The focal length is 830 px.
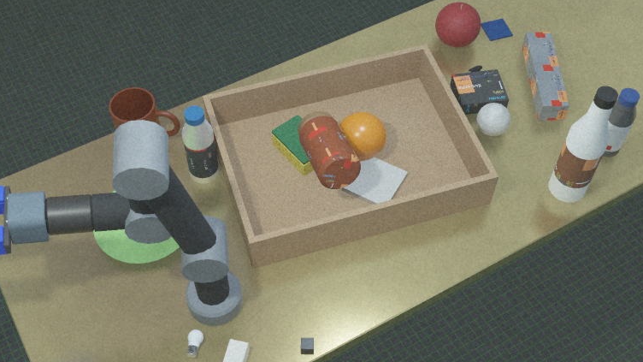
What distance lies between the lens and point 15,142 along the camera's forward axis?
2477 mm

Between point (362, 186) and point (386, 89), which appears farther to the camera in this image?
point (386, 89)

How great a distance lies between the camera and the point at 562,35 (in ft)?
5.164

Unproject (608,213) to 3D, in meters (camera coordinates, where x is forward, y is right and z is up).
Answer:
(2.345, 0.812, -0.092)

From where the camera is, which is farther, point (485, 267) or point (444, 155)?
point (444, 155)

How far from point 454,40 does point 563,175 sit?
1.142 ft

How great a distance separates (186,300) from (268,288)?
126 mm

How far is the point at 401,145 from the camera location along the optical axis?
4.636ft

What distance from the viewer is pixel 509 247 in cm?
130.0

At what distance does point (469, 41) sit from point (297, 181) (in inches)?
16.87

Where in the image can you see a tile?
[376, 181]

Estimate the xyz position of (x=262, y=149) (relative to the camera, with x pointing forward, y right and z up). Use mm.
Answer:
(1406, -101, 54)

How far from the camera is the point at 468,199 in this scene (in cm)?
131.5

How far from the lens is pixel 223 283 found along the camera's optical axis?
1.170 meters

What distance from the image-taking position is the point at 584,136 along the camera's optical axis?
4.041 ft

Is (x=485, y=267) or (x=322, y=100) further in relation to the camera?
(x=322, y=100)

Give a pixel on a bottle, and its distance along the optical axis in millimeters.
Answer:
(199, 145), 1287 millimeters

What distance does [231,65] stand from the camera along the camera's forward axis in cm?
266.6

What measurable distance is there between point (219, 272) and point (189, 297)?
0.412 feet

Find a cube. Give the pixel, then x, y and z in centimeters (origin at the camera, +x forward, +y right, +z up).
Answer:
[307,345], at (118.2, -2.0, -23.4)
